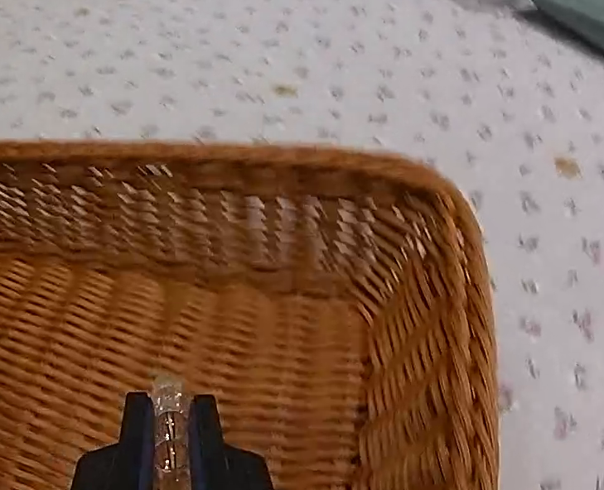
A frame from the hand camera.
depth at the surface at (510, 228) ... 29 cm
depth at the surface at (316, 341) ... 20 cm
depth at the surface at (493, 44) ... 43 cm
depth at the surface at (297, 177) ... 20 cm
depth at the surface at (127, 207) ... 21 cm
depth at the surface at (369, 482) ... 16 cm
